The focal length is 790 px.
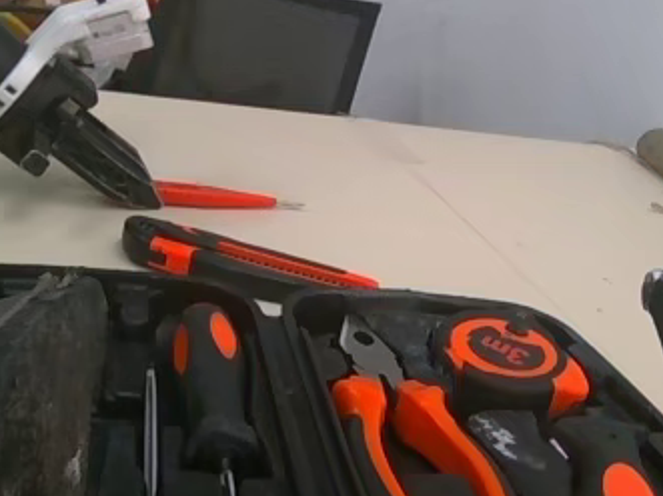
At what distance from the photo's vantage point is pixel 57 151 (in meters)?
0.436

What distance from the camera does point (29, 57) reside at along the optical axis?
1.353 feet

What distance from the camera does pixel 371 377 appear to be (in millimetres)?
307

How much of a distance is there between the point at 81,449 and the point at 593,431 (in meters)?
0.242

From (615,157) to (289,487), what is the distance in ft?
2.208

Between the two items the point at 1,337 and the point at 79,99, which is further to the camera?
the point at 79,99

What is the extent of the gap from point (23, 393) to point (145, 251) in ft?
1.108

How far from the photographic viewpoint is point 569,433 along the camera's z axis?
0.290 m

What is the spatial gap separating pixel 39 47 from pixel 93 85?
0.037 metres

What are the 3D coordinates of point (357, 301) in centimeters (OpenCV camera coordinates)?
(1.1, 2.4, 35.8)

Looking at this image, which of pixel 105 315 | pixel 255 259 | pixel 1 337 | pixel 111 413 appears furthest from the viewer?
pixel 255 259

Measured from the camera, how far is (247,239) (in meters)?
0.462

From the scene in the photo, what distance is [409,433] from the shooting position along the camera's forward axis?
0.290 metres

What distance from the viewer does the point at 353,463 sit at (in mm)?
247

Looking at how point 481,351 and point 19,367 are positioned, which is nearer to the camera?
point 19,367

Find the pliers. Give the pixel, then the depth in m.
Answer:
(435, 447), 0.279 m

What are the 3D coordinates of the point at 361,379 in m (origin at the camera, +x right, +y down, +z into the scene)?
(0.011, 0.050, 0.300)

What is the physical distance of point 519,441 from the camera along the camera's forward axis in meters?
0.285
